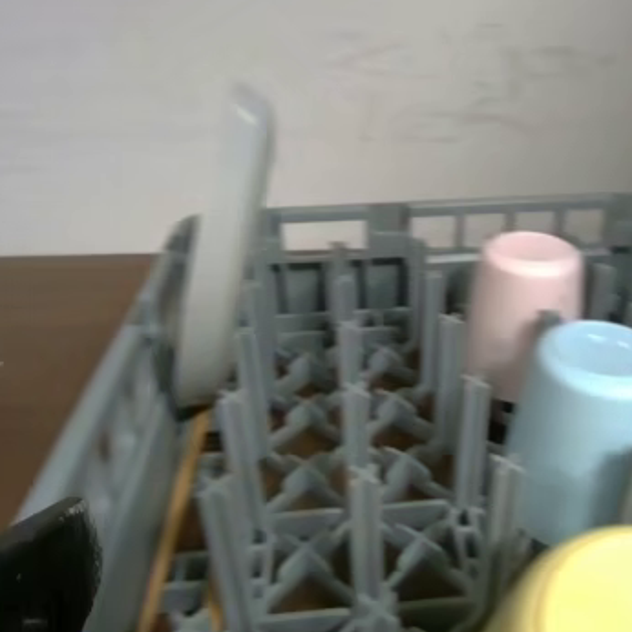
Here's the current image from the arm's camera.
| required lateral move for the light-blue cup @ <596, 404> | Right. |
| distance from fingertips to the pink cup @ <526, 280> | 25 cm. |
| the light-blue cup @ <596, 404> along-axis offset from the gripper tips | 12 cm. |
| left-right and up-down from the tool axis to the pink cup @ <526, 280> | Right 8 cm, down 5 cm. |
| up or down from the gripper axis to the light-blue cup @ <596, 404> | Down. |
